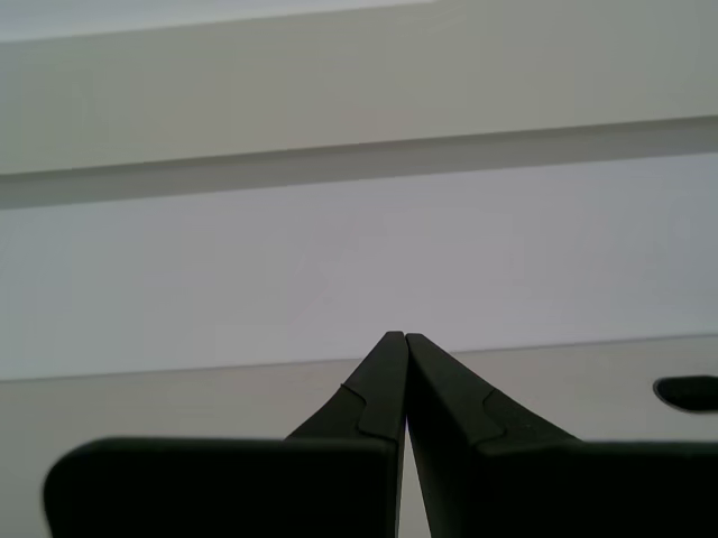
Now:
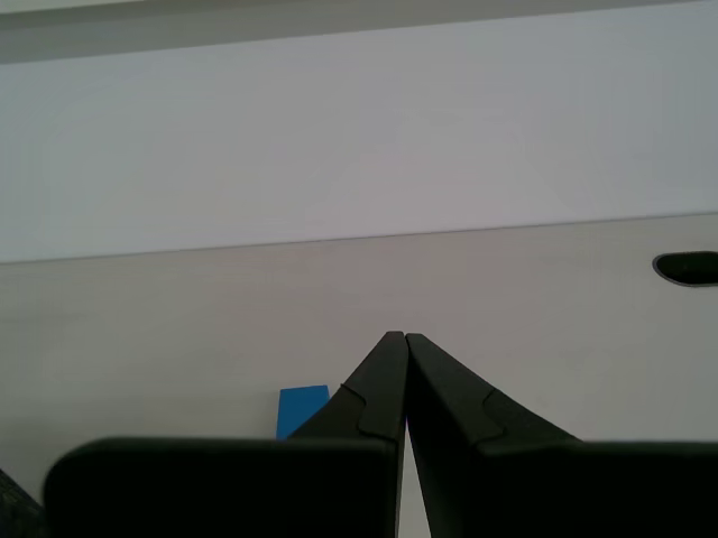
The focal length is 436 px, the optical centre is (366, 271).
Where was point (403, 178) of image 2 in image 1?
[405, 303]
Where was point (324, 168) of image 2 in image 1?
[331, 293]
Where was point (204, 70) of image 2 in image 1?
[226, 208]
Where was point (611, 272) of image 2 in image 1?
[613, 397]
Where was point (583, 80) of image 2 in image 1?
[567, 217]
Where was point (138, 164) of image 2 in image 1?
[157, 287]
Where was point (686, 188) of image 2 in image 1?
[676, 312]
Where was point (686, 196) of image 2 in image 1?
[677, 319]
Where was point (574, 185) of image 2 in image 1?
[569, 309]
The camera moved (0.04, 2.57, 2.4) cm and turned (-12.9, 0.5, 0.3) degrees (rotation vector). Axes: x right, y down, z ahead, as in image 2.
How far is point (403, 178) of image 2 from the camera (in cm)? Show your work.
Match in image 1: (405, 303)
Lens distortion: small
Corrected for the turn = (405, 303) rotated by (12.9, -0.5, -0.3) degrees = (401, 204)
Disparity in y = 204 - 178 = 26 px
Pixels from centre = 204 - 271 = -67 px
Depth = (focal length * move down - pixels from centre * move ahead) / disparity = (436 * 2.57 - (-67) * 2.4) / 26 = (1120.52 - (-160.8)) / 26 = 1281.32 / 26 = 49.3 cm
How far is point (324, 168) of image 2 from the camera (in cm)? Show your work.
Match in image 1: (331, 293)
Lens distortion: small
Corrected for the turn = (331, 293) rotated by (12.9, -0.5, -0.3) degrees = (326, 194)
Disparity in y = 194 - 168 = 26 px
Pixels from centre = 194 - 271 = -77 px
Depth = (focal length * move down - pixels from centre * move ahead) / disparity = (436 * 2.57 - (-77) * 2.4) / 26 = (1120.52 - (-184.8)) / 26 = 1305.32 / 26 = 50.2 cm
